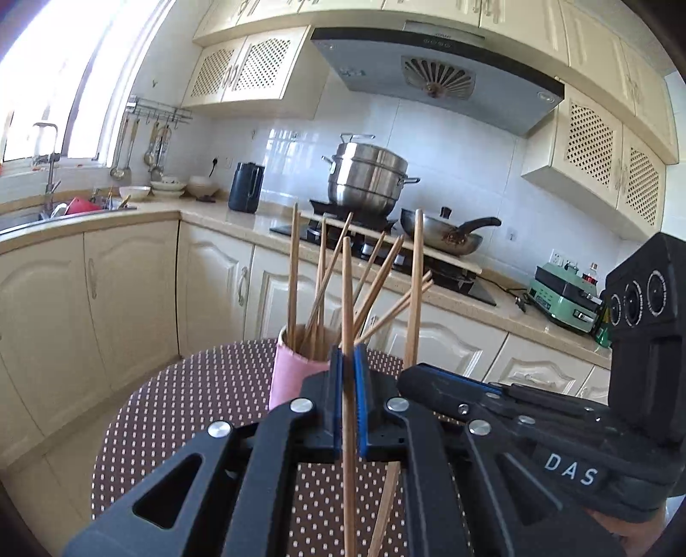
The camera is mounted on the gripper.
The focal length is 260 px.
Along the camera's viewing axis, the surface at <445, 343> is 747 mm out.
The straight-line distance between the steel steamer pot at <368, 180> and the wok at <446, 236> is 342 mm.
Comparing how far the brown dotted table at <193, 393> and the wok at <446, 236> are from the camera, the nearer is the brown dotted table.
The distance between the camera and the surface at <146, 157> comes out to 1059 mm.
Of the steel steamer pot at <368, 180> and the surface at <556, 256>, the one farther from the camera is the surface at <556, 256>.
